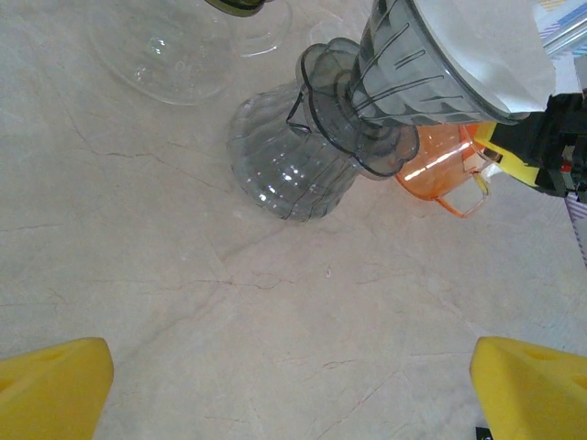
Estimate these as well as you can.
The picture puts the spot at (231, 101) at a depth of 29.5 centimeters.
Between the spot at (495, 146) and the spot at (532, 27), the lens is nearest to the spot at (532, 27).
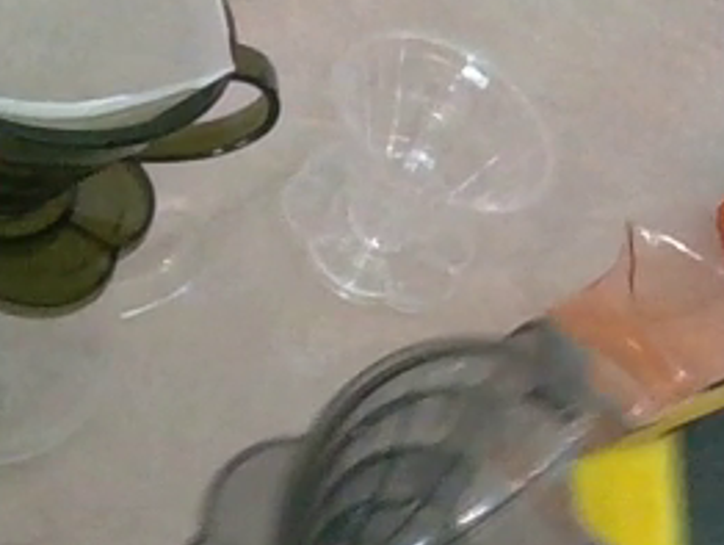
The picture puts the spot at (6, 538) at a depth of 36.3 centimeters.
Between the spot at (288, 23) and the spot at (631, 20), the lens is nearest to the spot at (288, 23).
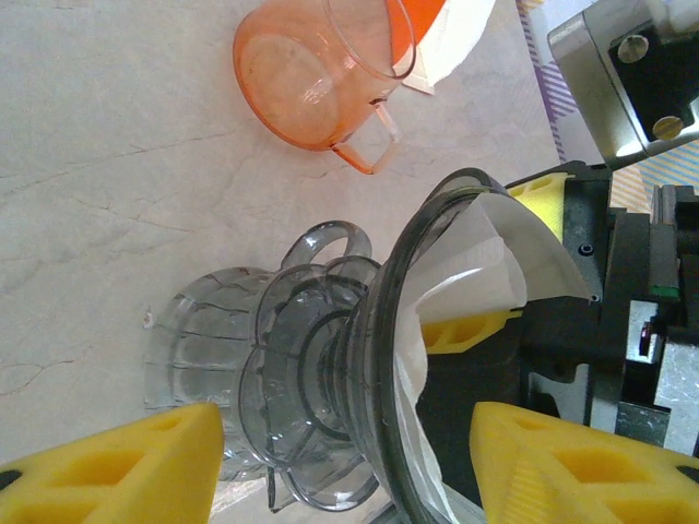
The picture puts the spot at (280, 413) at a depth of 14.9 centimeters.
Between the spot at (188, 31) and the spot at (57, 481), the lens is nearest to the spot at (57, 481).
